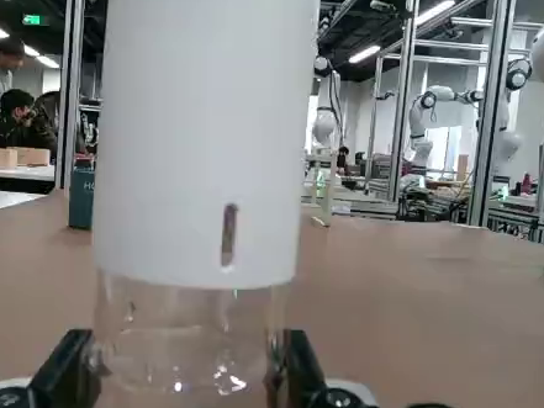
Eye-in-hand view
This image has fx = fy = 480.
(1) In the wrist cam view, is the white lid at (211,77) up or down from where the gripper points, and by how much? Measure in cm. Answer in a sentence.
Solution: The TCP, moving up or down in the tool frame to center on the white lid at (211,77), needs to go 8.2 centimetres up.
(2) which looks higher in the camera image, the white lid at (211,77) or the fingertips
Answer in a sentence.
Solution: The white lid at (211,77) is higher in the camera image.
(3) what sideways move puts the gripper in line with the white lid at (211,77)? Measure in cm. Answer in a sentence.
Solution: Compared with the fingertips, the white lid at (211,77) sits off to the side by 0.8 centimetres to the right.
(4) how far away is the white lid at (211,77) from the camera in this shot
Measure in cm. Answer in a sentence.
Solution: The distance between the lens and the white lid at (211,77) is 10.6 centimetres.
